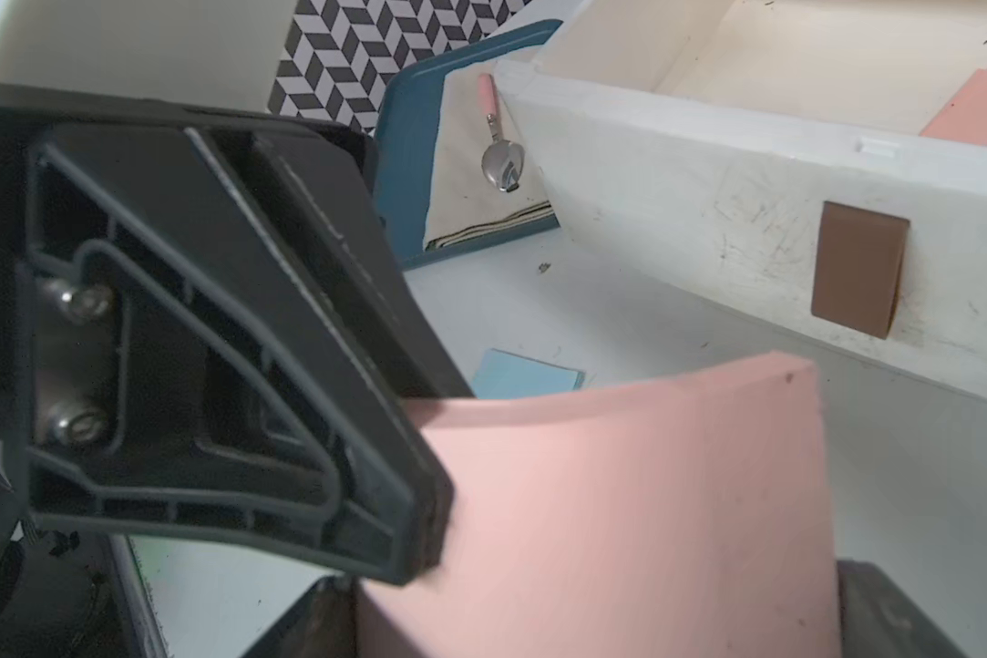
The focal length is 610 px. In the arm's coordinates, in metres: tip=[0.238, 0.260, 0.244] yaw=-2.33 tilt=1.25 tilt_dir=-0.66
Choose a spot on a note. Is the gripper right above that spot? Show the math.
Note: pixel (629, 523)
Where the gripper would land: (560, 590)
Offset right in the picture ≈ 0.016 m
Offset up in the picture ≈ -0.003 m
Picture right, in the arm's axes = (cos(yaw), sin(yaw)) = (cos(-2.33), sin(-2.33)) = (-0.688, -0.725)
Picture up, in the arm's axes = (-sin(yaw), cos(yaw)) = (0.725, -0.688)
Move = offset right × picture right + offset up × picture up = 0.016 × (-0.688, -0.725) + (-0.003) × (0.725, -0.688) = (-0.013, -0.010) m
Goal = tip + move = (0.238, 0.260) + (-0.013, -0.010) = (0.225, 0.250) m
Length of the move = √((-0.013)² + (-0.010)²) = 0.016 m
Lined up (within 0.02 m)? 0.016 < 0.02, so yes
